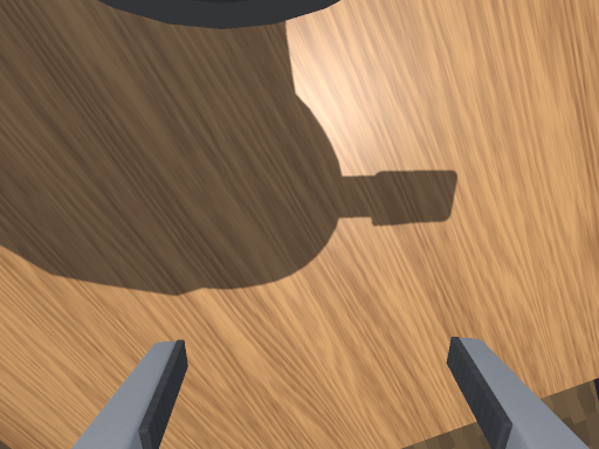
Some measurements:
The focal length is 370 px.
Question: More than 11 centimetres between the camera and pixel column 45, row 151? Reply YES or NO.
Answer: YES

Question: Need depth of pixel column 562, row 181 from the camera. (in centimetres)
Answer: 17.7 centimetres

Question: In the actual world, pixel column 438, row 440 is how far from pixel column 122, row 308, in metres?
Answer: 1.736 metres

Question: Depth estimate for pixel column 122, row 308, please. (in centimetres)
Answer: 19.6 centimetres

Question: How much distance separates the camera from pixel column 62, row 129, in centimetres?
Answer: 15.8 centimetres

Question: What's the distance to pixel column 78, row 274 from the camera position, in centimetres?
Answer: 18.7 centimetres

